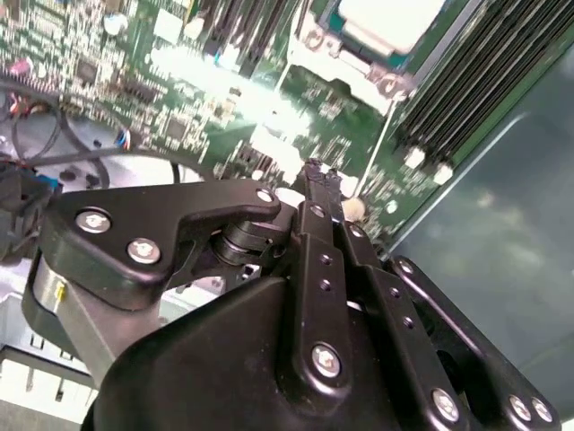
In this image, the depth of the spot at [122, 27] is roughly 19cm.
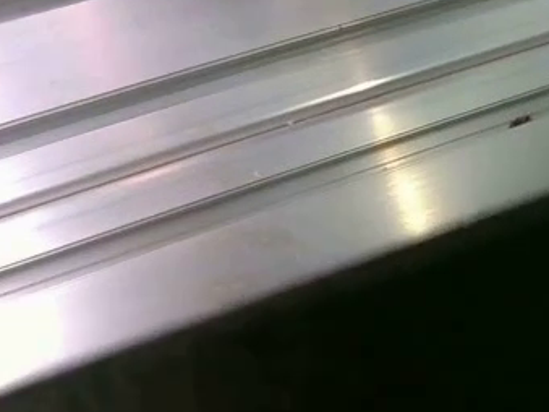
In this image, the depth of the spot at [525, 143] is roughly 21cm.
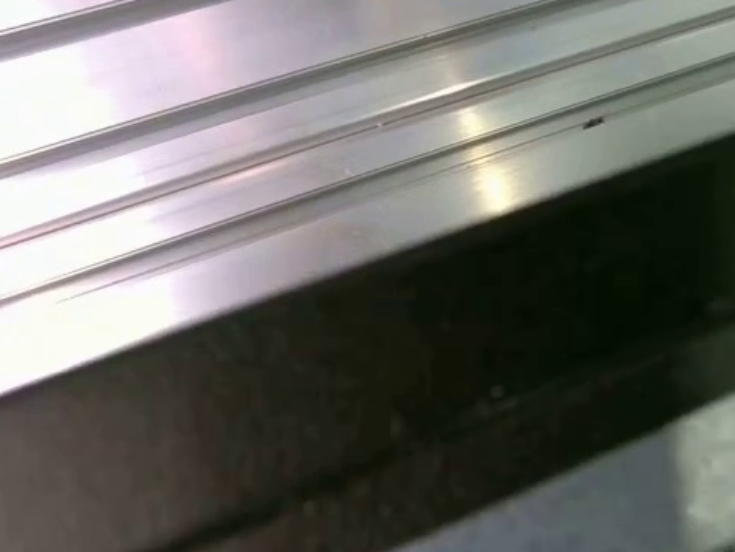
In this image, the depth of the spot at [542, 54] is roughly 21cm.
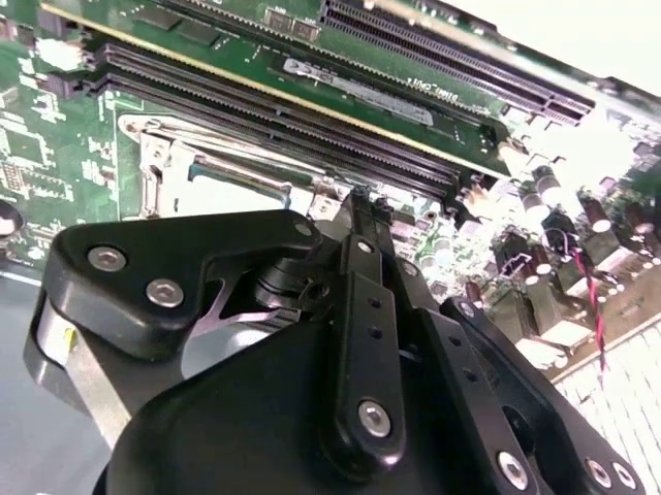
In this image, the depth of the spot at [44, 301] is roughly 7cm.
